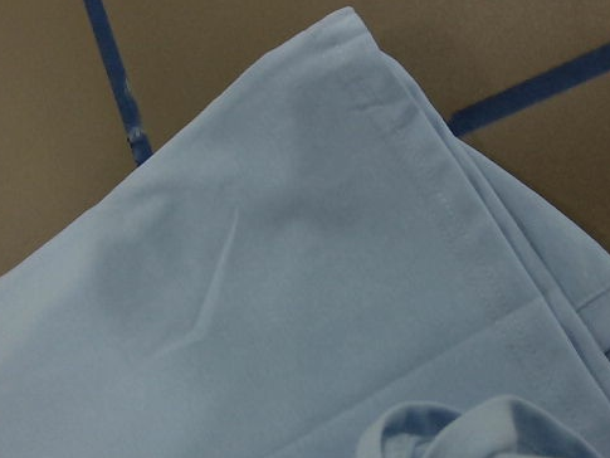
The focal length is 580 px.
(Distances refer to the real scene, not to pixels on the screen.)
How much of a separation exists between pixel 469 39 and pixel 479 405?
0.455 ft

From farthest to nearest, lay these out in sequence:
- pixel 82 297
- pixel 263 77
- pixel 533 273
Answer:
pixel 82 297, pixel 263 77, pixel 533 273

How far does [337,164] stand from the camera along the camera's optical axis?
0.782 ft

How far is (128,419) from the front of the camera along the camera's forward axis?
26.3cm

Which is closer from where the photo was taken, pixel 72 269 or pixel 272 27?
pixel 272 27

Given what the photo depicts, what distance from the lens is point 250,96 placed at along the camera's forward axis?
0.251 metres

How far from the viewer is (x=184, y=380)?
25.4 centimetres

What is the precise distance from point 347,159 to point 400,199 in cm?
2.7

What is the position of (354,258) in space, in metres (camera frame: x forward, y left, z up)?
(0.234, -0.020, -0.012)

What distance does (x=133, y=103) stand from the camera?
282 mm

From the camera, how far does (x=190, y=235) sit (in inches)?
10.18

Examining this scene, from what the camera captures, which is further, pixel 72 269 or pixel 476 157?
pixel 72 269

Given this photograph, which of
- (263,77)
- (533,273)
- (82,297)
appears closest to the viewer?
(533,273)

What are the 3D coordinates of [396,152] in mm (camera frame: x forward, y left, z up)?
(232, -37, 30)

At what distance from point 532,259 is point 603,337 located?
3.6 cm

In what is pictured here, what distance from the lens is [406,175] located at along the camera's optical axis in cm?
23.0

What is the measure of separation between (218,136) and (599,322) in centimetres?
16.9

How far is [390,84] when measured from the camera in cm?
23.3

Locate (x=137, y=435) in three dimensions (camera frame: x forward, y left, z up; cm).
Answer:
(26.0, 7.4, -9.1)

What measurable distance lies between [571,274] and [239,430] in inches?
5.66

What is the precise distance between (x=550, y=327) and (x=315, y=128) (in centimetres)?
11.8

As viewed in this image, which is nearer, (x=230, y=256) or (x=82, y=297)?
(x=230, y=256)

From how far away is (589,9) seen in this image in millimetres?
218
